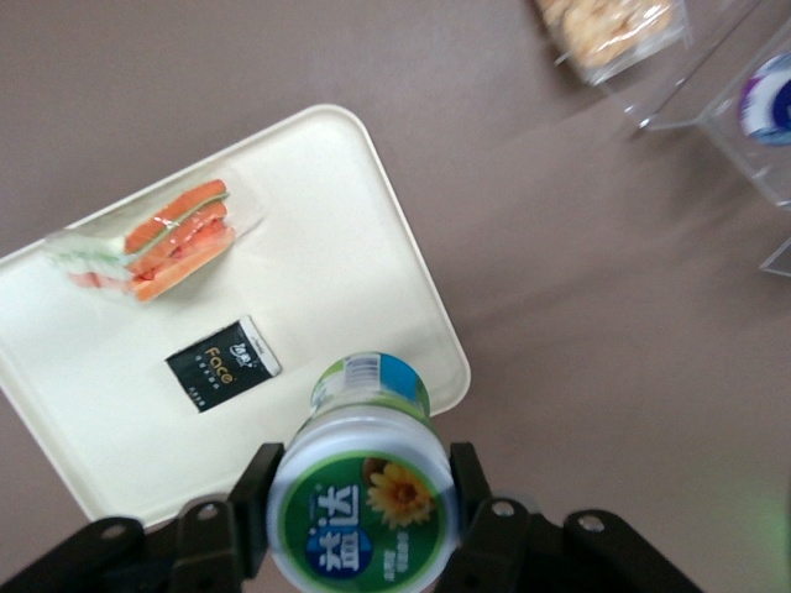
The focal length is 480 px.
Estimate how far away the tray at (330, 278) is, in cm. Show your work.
True span ≈ 38.0 cm
Edges: (20, 414), (414, 243)
Apparent span = √((414 - 20)² + (414 - 243)²) = 430 px
Depth = focal length × true span / apparent span = 480 × 38.0 / 430 = 42.4 cm
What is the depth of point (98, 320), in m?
0.40
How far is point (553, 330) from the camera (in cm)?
39.9
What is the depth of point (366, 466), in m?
0.13
